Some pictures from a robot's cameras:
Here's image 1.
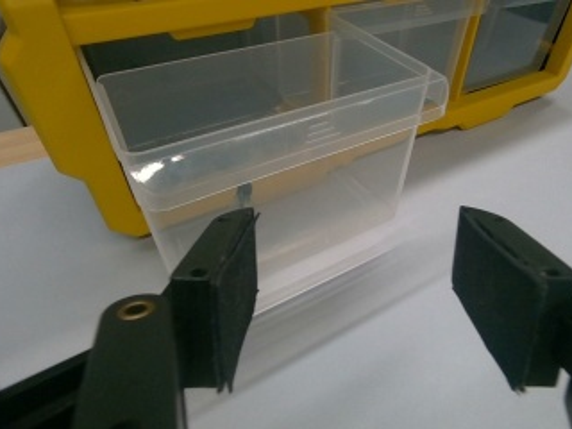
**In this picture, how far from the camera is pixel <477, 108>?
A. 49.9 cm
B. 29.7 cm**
B

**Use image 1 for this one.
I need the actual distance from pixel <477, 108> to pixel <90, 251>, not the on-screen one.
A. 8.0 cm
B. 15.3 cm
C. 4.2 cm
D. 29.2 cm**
D

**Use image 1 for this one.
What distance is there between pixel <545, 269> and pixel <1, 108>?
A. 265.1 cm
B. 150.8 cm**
B

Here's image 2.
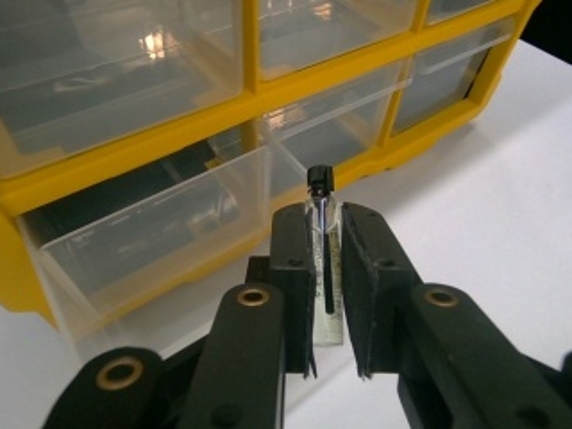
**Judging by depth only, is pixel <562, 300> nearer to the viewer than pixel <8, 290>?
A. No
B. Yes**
A

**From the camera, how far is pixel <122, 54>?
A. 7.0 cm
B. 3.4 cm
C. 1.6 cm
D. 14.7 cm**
D

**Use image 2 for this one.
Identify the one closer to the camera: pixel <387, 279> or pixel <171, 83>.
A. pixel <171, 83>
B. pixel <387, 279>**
B

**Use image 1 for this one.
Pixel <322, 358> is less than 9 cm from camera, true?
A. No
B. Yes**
A

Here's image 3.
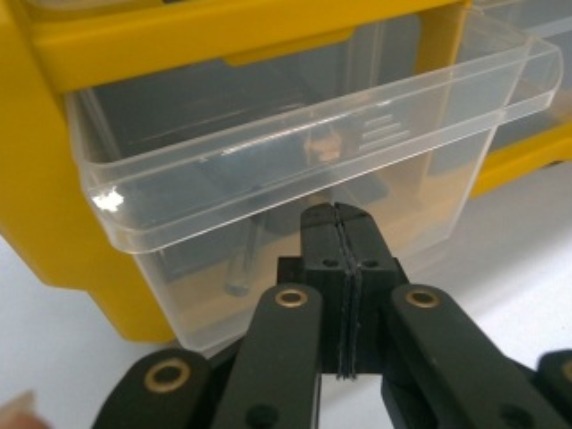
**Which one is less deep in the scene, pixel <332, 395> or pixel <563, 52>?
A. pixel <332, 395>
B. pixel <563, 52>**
A

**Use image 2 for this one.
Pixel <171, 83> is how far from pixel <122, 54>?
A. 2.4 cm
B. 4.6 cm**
A

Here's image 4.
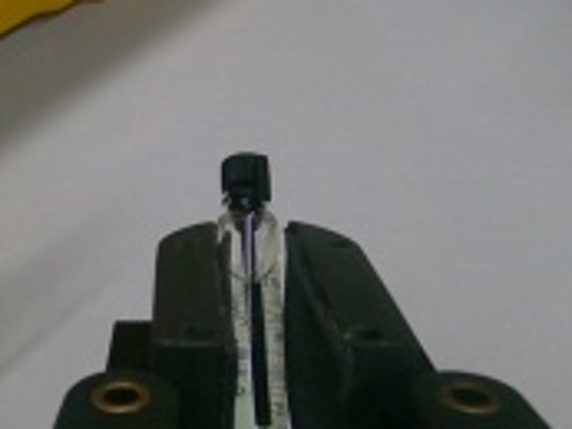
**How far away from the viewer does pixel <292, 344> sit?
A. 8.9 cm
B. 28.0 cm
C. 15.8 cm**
A

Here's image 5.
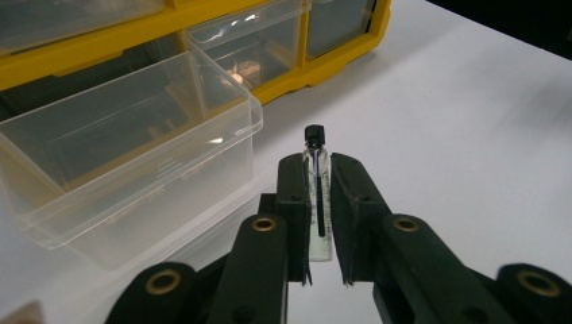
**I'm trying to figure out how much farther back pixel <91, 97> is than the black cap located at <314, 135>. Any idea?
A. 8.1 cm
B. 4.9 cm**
A

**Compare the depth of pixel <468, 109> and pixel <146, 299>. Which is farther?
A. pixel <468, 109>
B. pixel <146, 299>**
A

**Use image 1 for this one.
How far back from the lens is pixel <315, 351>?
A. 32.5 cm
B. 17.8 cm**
B

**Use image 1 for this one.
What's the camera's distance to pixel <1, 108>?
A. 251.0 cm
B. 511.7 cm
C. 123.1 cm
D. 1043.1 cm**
C

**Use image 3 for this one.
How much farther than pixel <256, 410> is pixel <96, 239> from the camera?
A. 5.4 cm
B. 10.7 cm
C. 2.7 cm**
A

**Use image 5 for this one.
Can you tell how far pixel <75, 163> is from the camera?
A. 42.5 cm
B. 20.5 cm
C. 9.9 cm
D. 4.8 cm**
B

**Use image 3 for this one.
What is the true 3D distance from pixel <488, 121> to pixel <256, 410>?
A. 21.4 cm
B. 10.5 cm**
B

